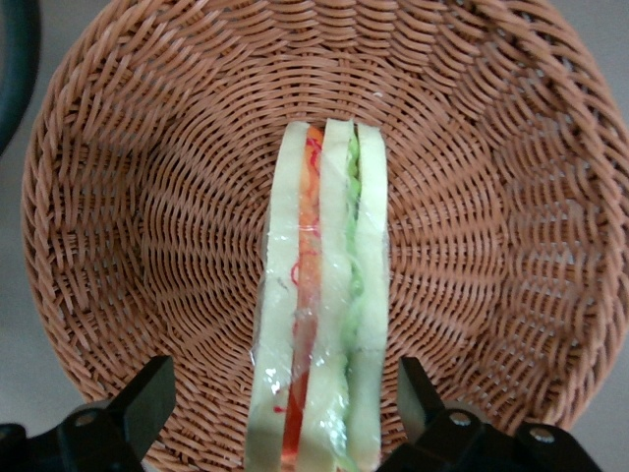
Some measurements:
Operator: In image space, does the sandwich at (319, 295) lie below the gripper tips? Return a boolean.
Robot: False
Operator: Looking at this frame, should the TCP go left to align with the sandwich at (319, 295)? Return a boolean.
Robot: False
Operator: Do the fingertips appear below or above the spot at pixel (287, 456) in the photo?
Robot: Above
